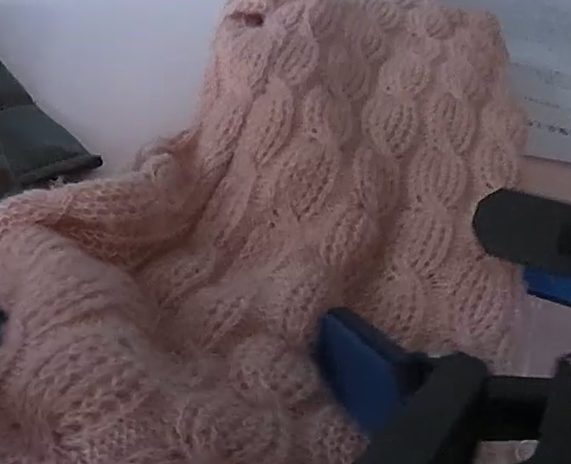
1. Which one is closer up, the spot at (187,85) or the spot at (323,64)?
spot at (323,64)
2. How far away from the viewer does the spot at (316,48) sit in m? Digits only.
0.207
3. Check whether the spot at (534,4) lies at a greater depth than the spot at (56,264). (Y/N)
Y
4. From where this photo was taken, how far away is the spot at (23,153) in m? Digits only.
0.209
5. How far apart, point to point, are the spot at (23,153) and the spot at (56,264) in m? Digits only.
0.087
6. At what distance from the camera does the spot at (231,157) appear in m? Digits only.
0.186
